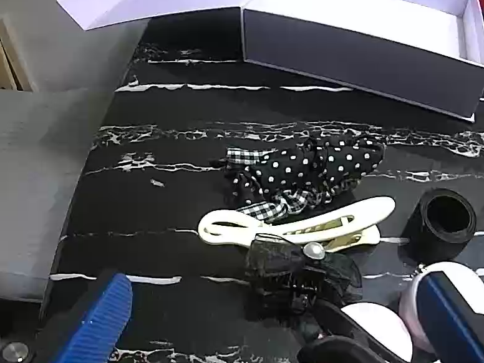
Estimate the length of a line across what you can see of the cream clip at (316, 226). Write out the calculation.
Actual size ~ 11.2 cm
Edges: (199, 236), (382, 221)
Apparent size = sqrt((382 - 199)**2 + (236 - 221)**2) = 184 px
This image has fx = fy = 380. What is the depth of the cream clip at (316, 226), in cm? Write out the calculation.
Depth = focal length * actual size / apparent size = 380 * 11.2 / 184 = 23.1 cm
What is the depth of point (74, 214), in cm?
25.0
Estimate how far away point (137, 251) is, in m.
0.233
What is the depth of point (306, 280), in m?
0.194
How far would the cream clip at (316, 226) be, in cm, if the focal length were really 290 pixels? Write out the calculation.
Depth = focal length * actual size / apparent size = 290 * 11.2 / 184 = 17.7 cm
